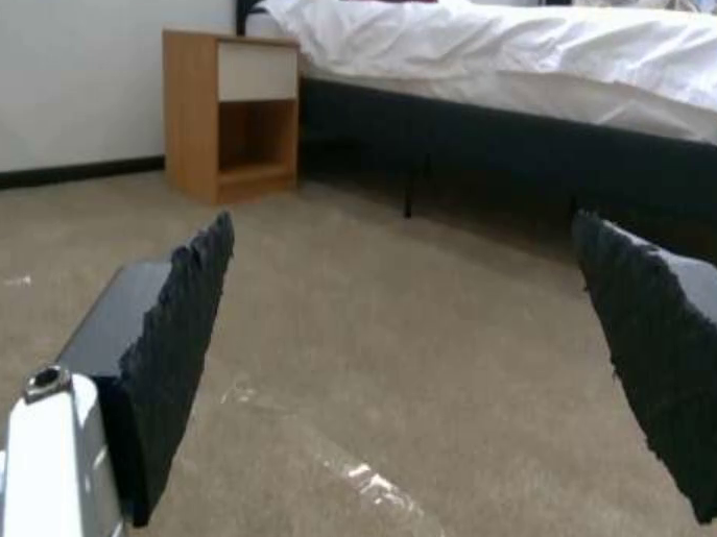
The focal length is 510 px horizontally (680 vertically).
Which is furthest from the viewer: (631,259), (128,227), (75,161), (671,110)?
(75,161)

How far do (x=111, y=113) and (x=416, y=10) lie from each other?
1.175 m

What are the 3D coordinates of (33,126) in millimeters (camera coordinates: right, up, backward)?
(-1106, 365, -1718)

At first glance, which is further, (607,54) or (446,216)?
(446,216)

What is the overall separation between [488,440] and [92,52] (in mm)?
1743

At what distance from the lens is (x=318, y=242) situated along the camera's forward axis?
1.528 metres

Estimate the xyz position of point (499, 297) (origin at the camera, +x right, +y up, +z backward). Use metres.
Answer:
(0.355, -0.053, -1.279)

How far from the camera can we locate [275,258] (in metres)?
1.387

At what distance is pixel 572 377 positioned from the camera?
99.2cm

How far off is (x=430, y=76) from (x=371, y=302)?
740 mm

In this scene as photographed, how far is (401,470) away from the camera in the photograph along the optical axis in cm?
74.1

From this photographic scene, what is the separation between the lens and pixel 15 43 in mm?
1643

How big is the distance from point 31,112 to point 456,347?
1556 millimetres

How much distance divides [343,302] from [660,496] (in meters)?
0.678

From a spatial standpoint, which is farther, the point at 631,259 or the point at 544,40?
the point at 544,40

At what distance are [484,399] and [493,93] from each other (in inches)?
34.42

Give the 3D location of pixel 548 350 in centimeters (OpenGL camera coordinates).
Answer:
(40.1, -12.9, -107.2)

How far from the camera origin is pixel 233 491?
0.682 meters

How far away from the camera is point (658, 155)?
1284 millimetres

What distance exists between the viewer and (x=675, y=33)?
1.236 meters

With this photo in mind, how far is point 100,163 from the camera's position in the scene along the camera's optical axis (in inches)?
75.03

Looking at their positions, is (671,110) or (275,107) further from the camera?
(275,107)

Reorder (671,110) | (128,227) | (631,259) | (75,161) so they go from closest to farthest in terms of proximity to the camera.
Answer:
(631,259)
(671,110)
(128,227)
(75,161)
